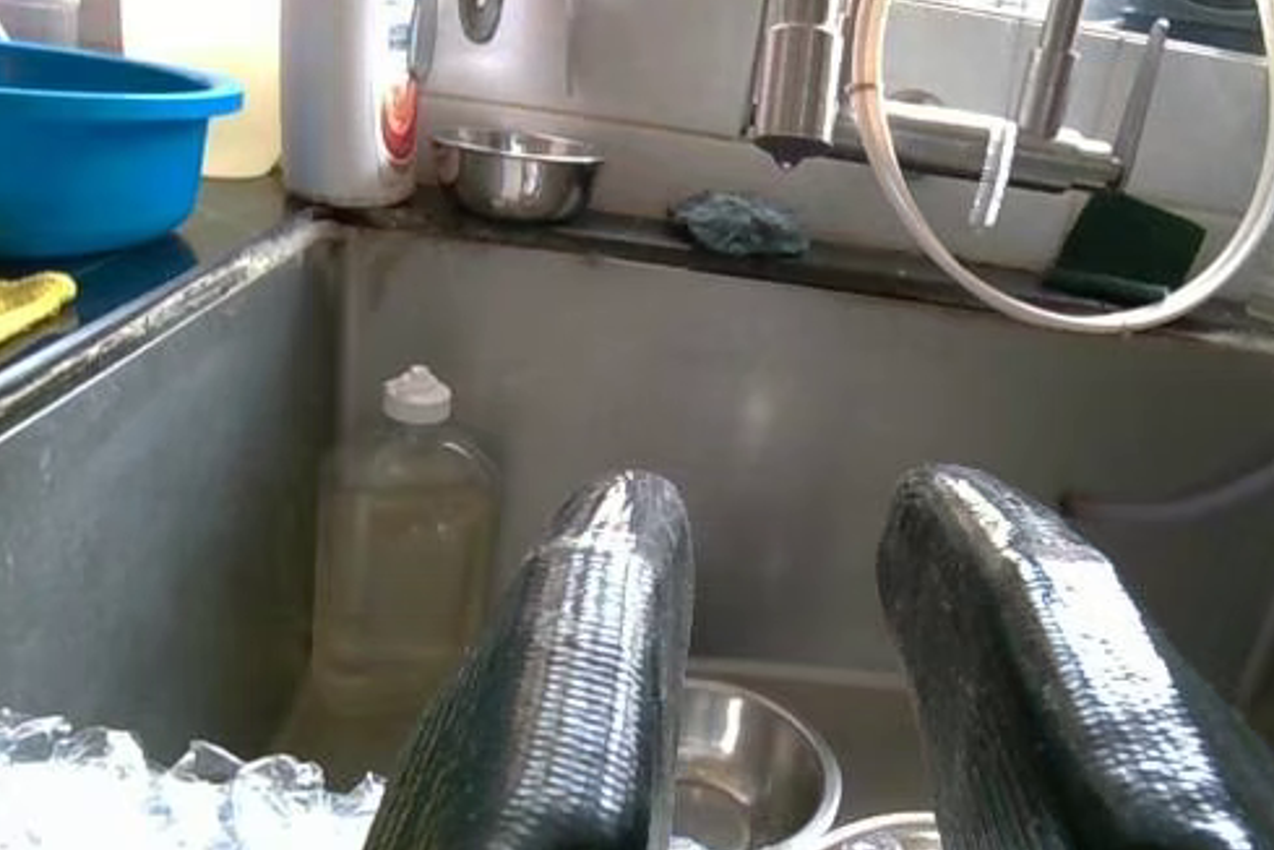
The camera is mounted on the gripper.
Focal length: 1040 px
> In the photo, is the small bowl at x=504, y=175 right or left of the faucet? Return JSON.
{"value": "left"}
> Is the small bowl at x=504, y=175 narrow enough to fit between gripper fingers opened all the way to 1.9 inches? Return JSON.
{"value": false}
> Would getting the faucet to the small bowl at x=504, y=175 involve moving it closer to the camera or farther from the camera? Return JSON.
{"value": "farther"}
